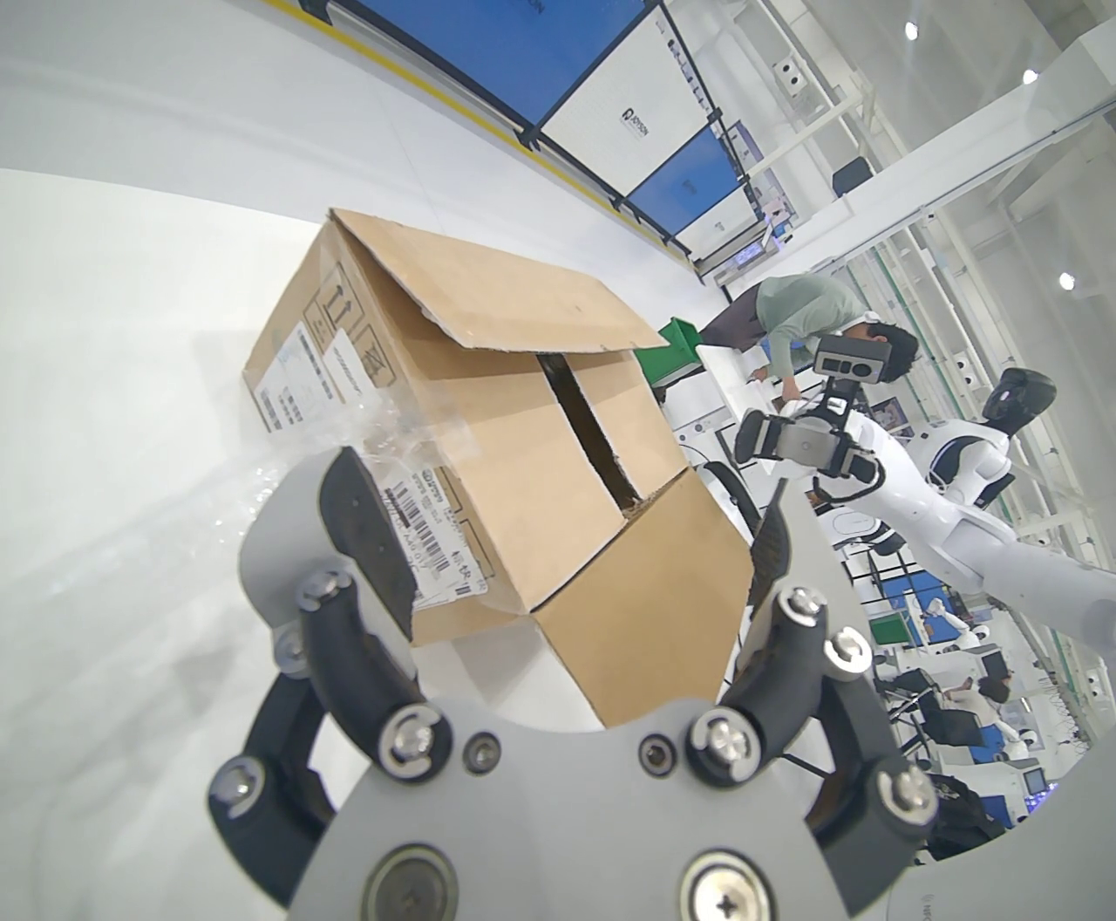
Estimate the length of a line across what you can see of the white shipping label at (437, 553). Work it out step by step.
Real size ≈ 7.4 cm
Opposite edges: (414, 473), (452, 601)
Size in pixels = √((452 - 414)² + (601 - 473)²) = 134 px
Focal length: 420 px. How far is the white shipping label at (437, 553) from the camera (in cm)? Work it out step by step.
Depth = focal length · real size / size in pixels = 420 · 7.4 / 134 = 23.2 cm
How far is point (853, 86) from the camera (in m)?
4.197
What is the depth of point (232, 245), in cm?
33.2
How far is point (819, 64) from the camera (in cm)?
422.4
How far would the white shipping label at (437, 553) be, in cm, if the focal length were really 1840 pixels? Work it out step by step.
Depth = focal length · real size / size in pixels = 1840 · 7.4 / 134 = 101.6 cm
